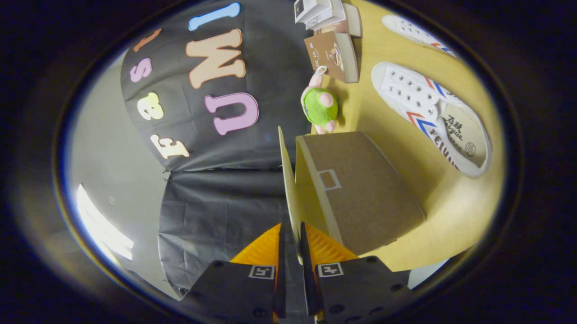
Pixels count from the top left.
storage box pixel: (360, 193)
